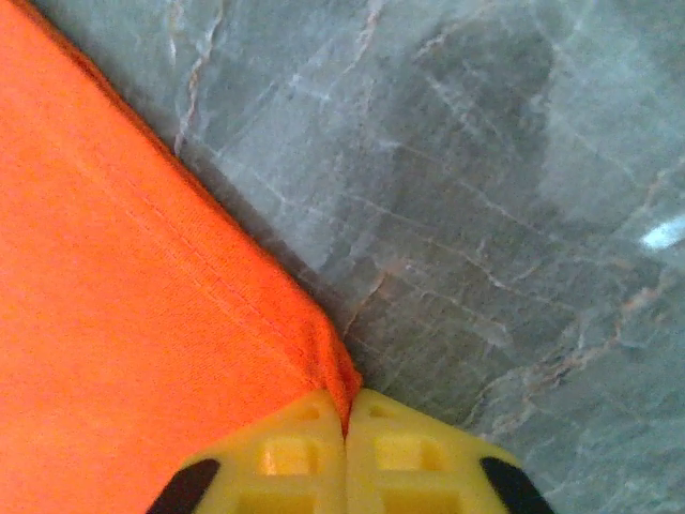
What's the camera depth reading for pixel <642, 257> in centimeters? Leave out the unit.

6.9

Where along the depth axis is pixel <587, 392>, counting from the camera in centimeters? Leave out the unit.

8.0

I'd like to know which is nearer the camera: pixel <599, 84> or pixel <580, 473>.

pixel <599, 84>

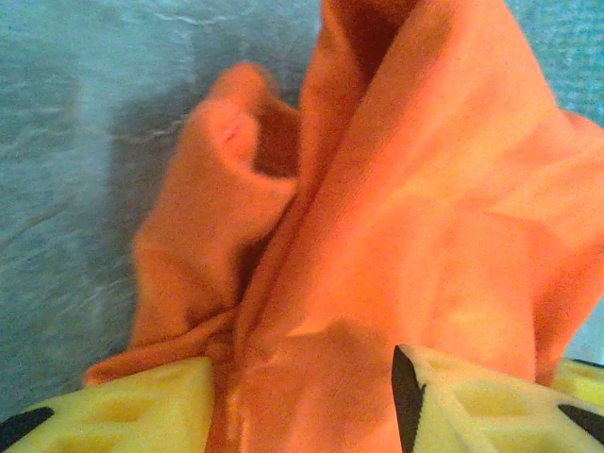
What's the camera depth reading for pixel <119, 150> in centimeters? Leave out the unit.

7.6

Where along the depth axis is pixel <43, 230>, counting from the camera in centimeters? Leave out the unit.

7.2

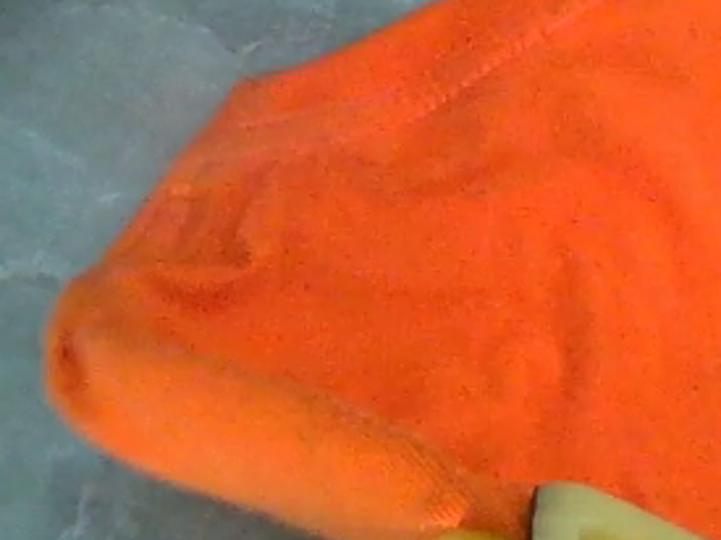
What's the camera depth reading for pixel <100, 486> in centimeters? Leave out the unit.

26.6

Where along the depth axis is pixel <158, 281>, counting from the camera in centimeters? Leave out the unit.

26.1

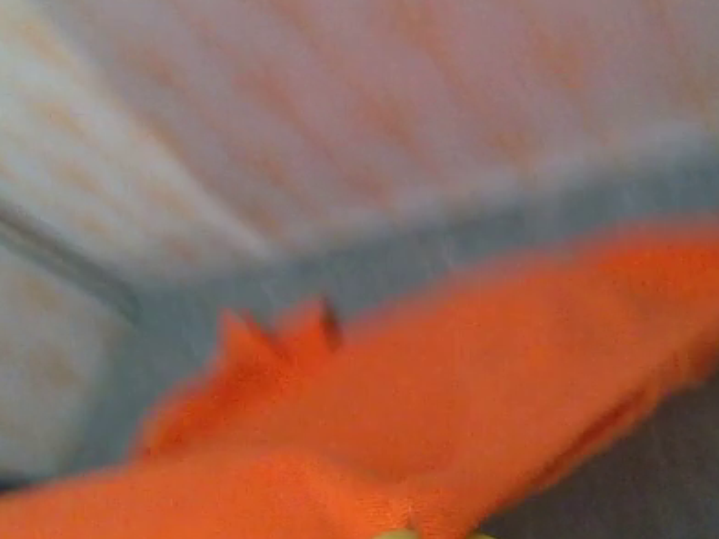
What's the camera depth reading for pixel <320, 389> in centimeters? Leave out the unit.

54.8

Where along the depth axis is pixel <323, 76>, counting from the camera in centimeters? Leave out the unit.

53.4

